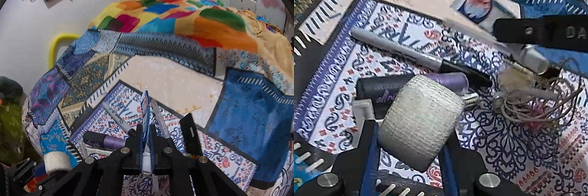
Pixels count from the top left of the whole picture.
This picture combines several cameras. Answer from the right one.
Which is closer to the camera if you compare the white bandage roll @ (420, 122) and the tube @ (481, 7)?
The white bandage roll.

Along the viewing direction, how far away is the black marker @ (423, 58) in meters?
0.236 m.

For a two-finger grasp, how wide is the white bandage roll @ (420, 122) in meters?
0.025 m.

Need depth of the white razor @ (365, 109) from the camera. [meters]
0.172 m.

